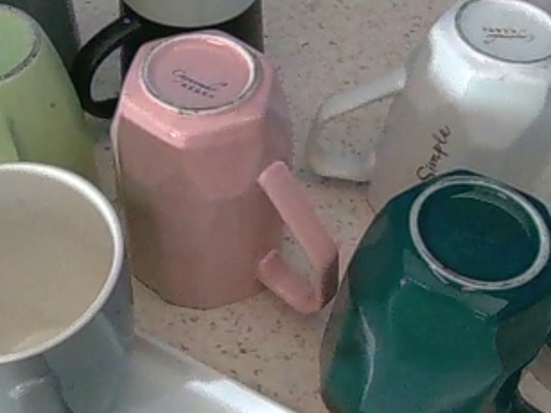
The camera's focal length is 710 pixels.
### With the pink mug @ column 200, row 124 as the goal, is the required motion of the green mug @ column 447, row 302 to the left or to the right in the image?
left

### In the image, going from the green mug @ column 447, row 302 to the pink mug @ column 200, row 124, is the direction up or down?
up

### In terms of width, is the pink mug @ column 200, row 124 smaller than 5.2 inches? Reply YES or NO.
YES

